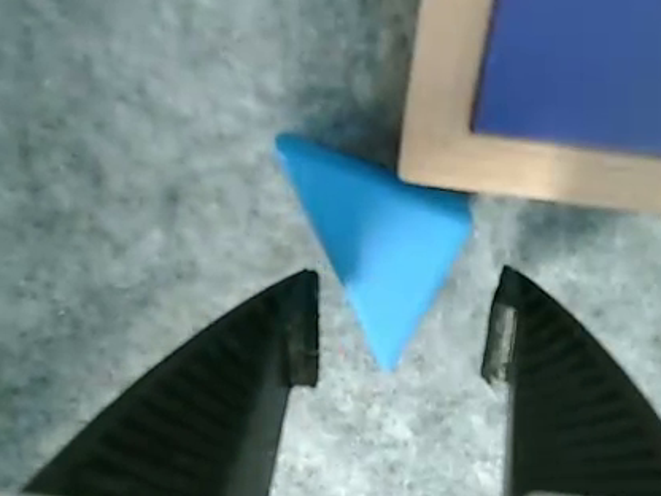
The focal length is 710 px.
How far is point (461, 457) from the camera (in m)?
0.149
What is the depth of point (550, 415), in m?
0.091
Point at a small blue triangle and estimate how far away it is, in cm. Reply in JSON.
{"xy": [391, 237], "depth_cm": 11.7}
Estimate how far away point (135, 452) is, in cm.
8.3
